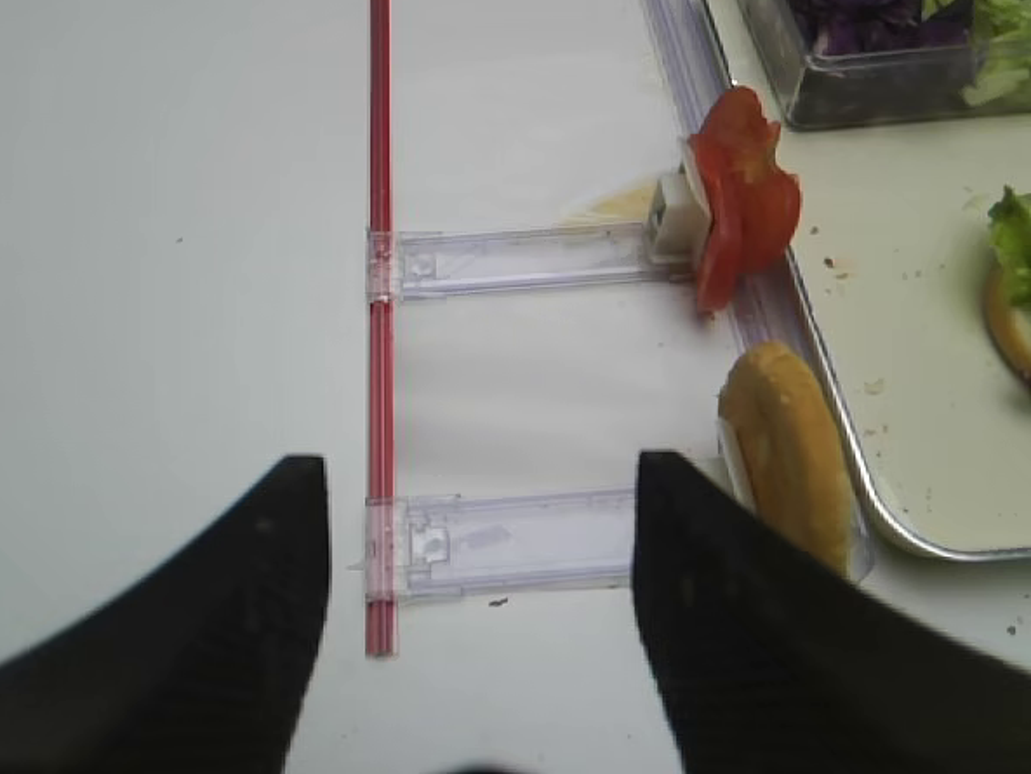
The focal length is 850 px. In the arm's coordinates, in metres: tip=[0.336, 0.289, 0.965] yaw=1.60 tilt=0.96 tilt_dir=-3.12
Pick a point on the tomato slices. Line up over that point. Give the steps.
Tomato slices: at (739, 200)
Spot straight below the gripper: (470, 734)
Error right in the image: about 0.117 m
Error up in the image: about 0.196 m
Image right, in the arm's axes = (cos(yaw), sin(yaw)) = (cos(1.60), sin(1.60)) = (-0.029, 1.000)
Image up, in the arm's axes = (-sin(yaw), cos(yaw)) = (-1.000, -0.029)
Move = error right * image right + error up * image up = 0.117 * (-0.029, 1.000) + 0.196 * (-1.000, -0.029) = (-0.199, 0.111) m
Target = tip + move = (0.336, 0.289) + (-0.199, 0.111) = (0.137, 0.400) m
Distance to move = sqrt((-0.199)^2 + 0.111^2) = 0.228 m
Lined up already (within 0.02 m)? 0.228 >= 0.02, so no
